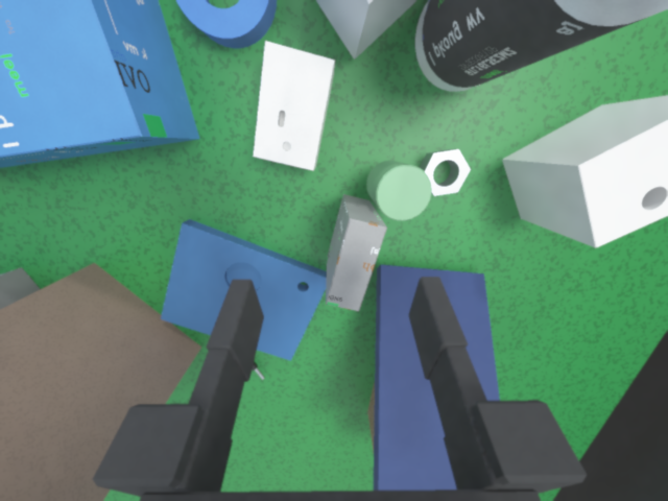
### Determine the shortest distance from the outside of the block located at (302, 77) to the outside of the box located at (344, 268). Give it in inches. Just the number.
1.3

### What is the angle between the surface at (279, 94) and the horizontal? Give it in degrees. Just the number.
0

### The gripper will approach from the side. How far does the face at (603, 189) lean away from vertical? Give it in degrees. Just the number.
90

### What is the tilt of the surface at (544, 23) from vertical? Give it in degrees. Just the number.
0

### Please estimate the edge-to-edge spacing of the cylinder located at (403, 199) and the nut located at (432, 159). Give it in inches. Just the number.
0.2

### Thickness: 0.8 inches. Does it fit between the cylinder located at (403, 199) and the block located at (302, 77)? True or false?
True.

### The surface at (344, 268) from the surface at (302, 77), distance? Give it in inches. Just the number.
4.9

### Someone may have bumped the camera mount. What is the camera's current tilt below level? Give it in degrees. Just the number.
68

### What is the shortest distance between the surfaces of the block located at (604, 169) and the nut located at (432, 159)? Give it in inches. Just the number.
1.3

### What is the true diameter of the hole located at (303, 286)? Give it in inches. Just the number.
0.4

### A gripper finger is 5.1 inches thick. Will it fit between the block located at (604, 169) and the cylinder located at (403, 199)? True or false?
False.

